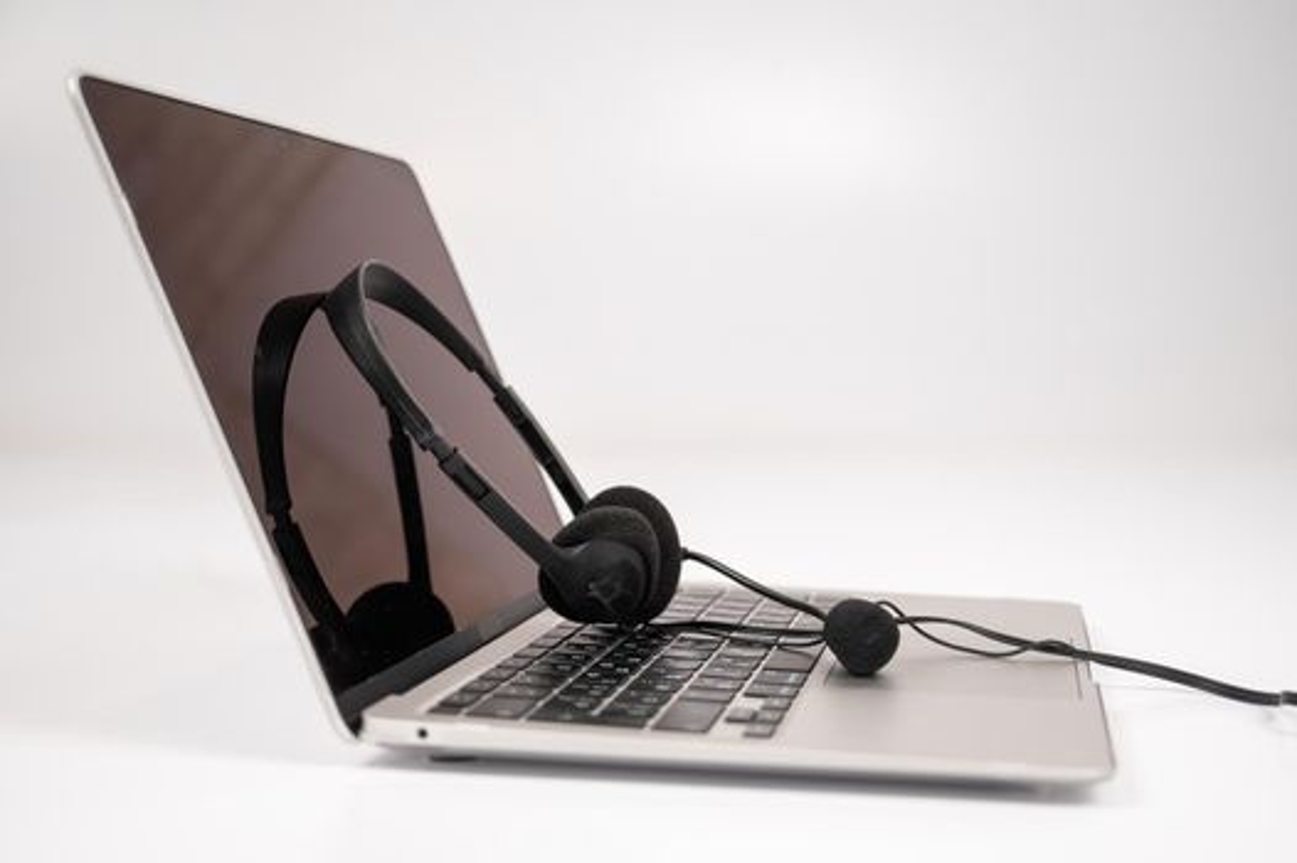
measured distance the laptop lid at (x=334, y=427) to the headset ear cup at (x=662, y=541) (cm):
11.1
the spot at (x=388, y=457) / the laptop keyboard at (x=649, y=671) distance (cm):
13.0
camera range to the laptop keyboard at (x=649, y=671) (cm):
68.1
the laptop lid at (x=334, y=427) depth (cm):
73.5
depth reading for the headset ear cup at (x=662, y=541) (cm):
74.9
